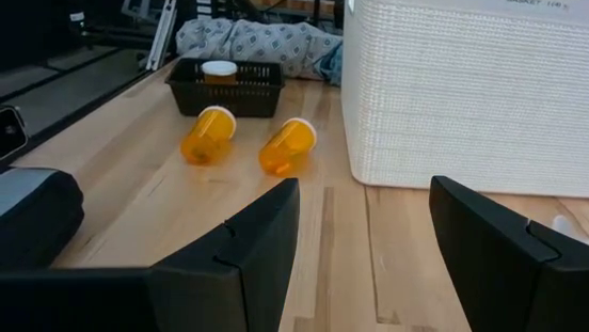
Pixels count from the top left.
**the depth at the white basket at (513, 76)?
1. 535 mm 2. 316 mm**
2.

**The small black basket at (250, 97): how far in front of the fingers, along the direction the hand points?
1. 374 mm 2. 789 mm 3. 177 mm**
1.

**Left or right of the claw is the small black basket at (250, 97)?
1. right 2. left**
2.

**What's the left-right separation from the fingertips to the white basket at (513, 76)?
1. right 149 mm 2. left 149 mm**
1.

